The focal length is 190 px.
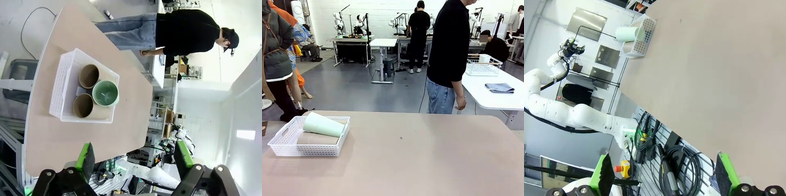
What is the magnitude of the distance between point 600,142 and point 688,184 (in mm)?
3957

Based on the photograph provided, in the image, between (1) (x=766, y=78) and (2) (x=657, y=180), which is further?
(2) (x=657, y=180)

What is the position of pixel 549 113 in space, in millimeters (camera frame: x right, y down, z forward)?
(-554, 77, 910)

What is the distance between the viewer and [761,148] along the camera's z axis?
0.264m

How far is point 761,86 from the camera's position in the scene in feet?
0.970

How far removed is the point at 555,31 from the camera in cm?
373.0

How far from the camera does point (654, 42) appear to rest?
0.851m

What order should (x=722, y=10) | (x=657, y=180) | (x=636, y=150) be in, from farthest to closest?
1. (x=636, y=150)
2. (x=657, y=180)
3. (x=722, y=10)

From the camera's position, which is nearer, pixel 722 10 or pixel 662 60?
pixel 722 10

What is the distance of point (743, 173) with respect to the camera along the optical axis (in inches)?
10.97

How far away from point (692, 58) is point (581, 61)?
403.4 centimetres

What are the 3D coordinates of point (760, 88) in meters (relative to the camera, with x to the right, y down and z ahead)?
(0.181, -0.018, 0.299)

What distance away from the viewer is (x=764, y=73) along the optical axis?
0.972ft

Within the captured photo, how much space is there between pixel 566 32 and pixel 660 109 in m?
4.082

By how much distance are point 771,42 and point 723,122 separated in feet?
0.589

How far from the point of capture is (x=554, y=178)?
1077 millimetres

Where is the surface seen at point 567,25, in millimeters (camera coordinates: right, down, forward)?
(-1968, -1628, 3798)

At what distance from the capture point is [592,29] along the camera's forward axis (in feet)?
13.176

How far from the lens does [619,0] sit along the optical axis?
4.108 m

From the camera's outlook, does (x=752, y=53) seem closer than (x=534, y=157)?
Yes

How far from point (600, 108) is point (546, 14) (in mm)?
2572

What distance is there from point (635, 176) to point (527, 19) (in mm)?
3722

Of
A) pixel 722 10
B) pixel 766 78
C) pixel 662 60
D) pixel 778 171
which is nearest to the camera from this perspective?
pixel 778 171
